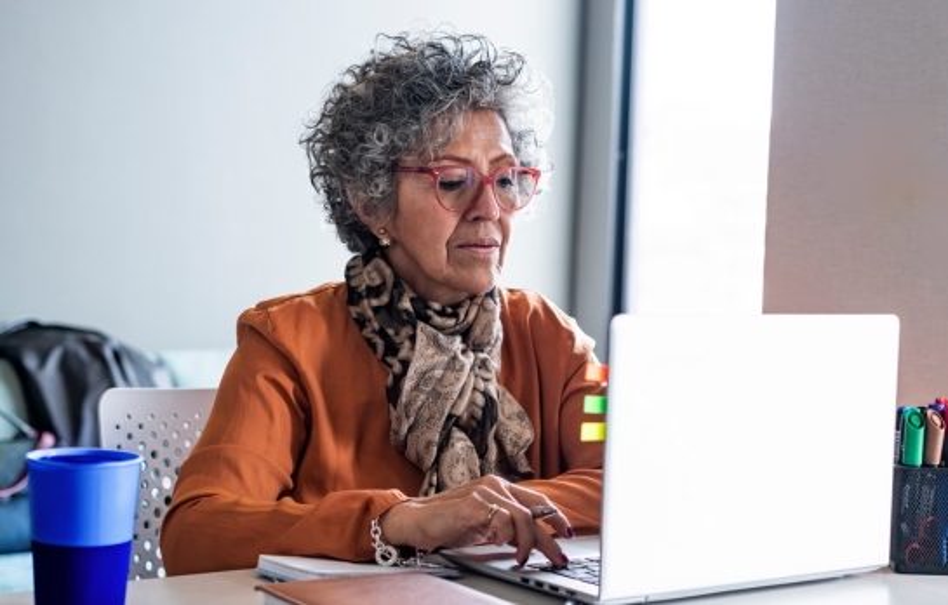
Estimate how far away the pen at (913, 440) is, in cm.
137.4
